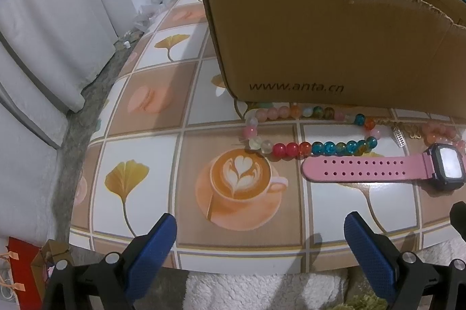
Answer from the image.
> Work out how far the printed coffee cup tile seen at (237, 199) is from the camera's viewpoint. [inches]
About 5 in from the camera.
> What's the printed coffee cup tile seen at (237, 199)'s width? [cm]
roughly 9 cm
